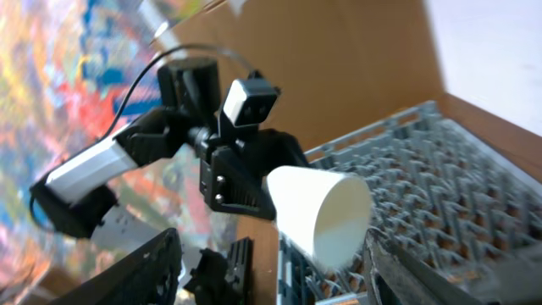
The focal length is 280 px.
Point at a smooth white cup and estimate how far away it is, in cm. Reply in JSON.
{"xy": [323, 199], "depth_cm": 19.9}
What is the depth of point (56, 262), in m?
1.303
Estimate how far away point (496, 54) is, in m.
0.630
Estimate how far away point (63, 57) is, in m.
0.893
